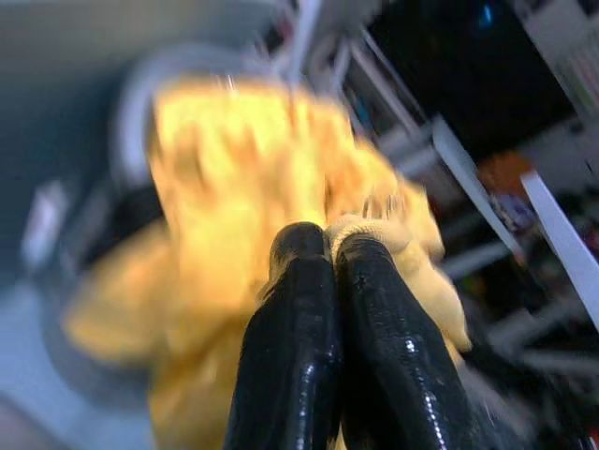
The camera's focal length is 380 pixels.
pixel (218,92) distance from lens = 298 millimetres
pixel (214,196) camera distance = 219 millimetres
pixel (173,93) distance from lens = 286 millimetres
camera depth of pixel (342,135) = 309 millimetres
